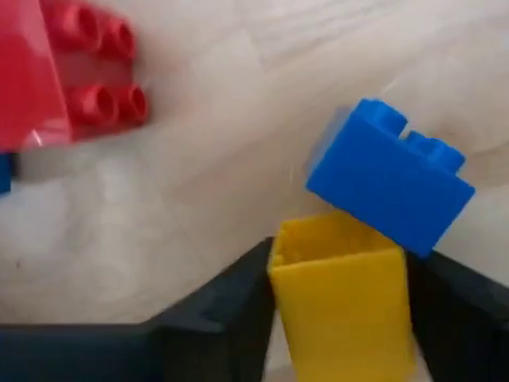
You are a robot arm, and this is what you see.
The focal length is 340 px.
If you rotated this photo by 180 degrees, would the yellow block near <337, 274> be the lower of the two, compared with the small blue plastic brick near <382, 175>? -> no
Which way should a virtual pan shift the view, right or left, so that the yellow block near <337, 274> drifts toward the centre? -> right
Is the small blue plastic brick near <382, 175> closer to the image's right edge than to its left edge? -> yes
